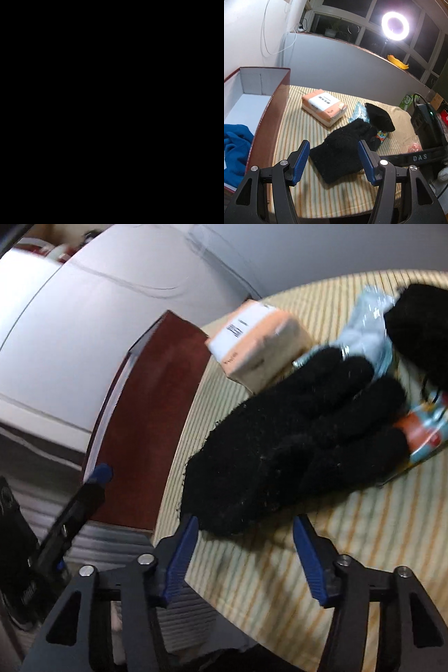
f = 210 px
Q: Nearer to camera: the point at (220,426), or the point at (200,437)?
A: the point at (220,426)
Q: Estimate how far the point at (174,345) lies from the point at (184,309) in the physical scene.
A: 29.3 centimetres
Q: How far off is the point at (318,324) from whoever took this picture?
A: 18.0 centimetres
